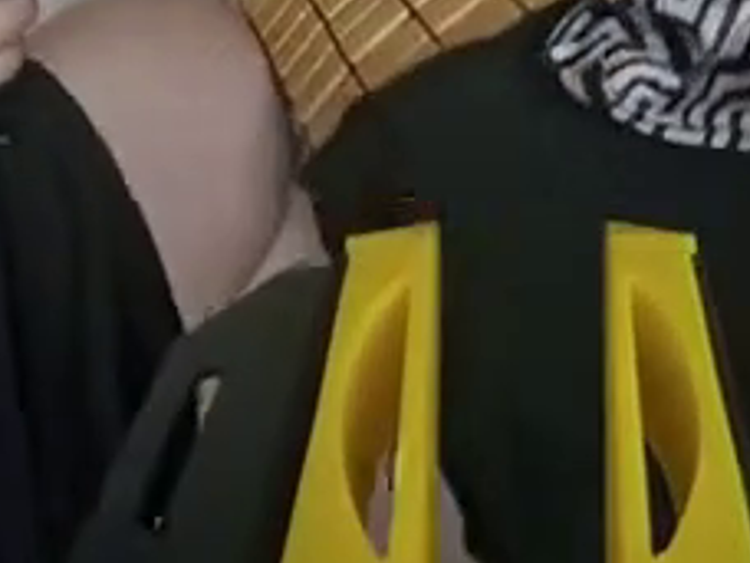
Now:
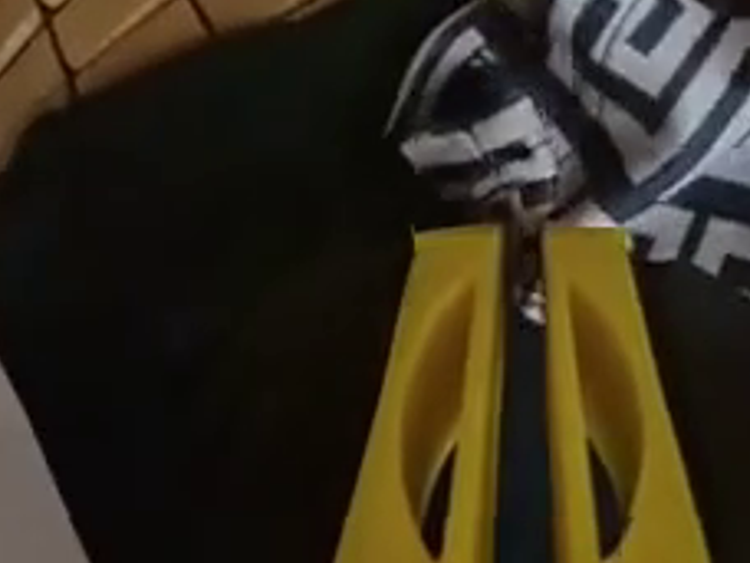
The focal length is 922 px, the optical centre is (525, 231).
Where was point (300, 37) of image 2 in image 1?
[493, 42]
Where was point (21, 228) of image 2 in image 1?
[339, 161]
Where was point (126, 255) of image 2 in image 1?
[400, 159]
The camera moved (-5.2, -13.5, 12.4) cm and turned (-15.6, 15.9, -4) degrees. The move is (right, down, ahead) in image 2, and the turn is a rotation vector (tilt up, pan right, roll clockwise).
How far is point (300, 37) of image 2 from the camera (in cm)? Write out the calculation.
Match in image 1: (493, 42)
Lens distortion: small
Corrected for the turn = (493, 42) rotated by (15.6, -15.9, 4) degrees = (234, -274)
Disparity in y = -274 - 37 = -311 px
Pixels from centre = -274 - 231 = -505 px
Depth = (focal length · move down - pixels from centre · move ahead) / disparity = (922 · (-13.5) - (-505) · 12.4) / (-311) = (-12447 - (-6262)) / (-311) = -6185 / (-311) = 19.9 cm
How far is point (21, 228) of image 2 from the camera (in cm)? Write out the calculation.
Match in image 1: (339, 161)
Lens distortion: too large to triangulate
Estimated depth ≈ 20.0 cm
